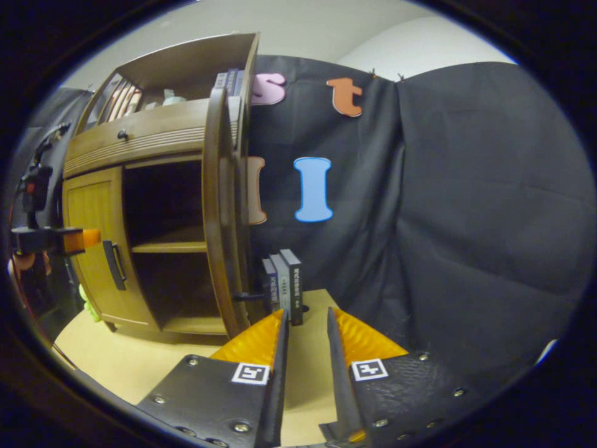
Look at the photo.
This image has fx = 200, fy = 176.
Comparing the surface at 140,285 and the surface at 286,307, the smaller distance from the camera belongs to the surface at 140,285.
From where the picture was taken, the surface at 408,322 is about 79.0 centimetres away.
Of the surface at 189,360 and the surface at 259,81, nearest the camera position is the surface at 189,360.
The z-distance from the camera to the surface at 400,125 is 80.2 centimetres.
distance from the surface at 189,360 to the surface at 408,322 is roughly 106.4 centimetres
